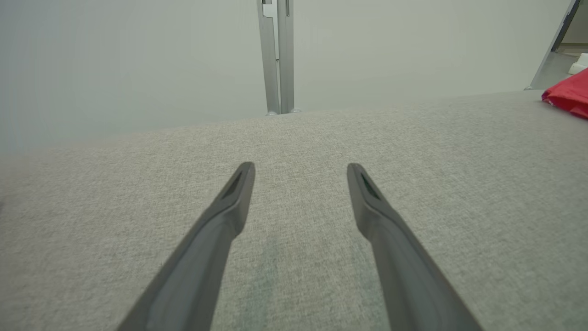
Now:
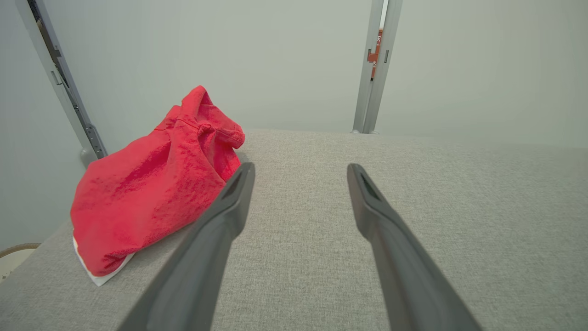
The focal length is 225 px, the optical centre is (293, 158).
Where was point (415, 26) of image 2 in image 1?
out of view
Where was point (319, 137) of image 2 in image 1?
[181, 136]
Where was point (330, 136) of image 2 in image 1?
[203, 129]
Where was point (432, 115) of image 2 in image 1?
[356, 78]
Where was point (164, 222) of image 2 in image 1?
out of view
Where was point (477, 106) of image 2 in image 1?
[402, 61]
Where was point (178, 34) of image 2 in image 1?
out of view
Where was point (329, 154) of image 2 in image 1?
[182, 168]
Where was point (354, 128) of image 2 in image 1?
[269, 108]
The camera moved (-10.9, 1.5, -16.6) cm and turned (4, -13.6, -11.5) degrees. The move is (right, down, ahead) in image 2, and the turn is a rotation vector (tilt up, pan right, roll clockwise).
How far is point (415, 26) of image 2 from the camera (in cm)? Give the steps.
Match in image 1: out of view, so can't triangulate
Depth by eye ≈ 61.9 cm
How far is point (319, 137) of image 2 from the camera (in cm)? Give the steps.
Match in image 1: (181, 136)
Lens distortion: small
With the camera's turn undone = (181, 136) rotated by (-4, 13.6, 11.5) degrees = (246, 138)
Shift in x = 246 - 319 = -73 px
Pixels from centre = 246 - 293 = -47 px
Depth = (focal length * move right - pixels from centre * move ahead) / shift = (225 * (-10.9) - (-47) * (-16.6)) / (-73) = (-2452.5 - 780.2) / (-73) = -3232.7 / (-73) = 44.3 cm
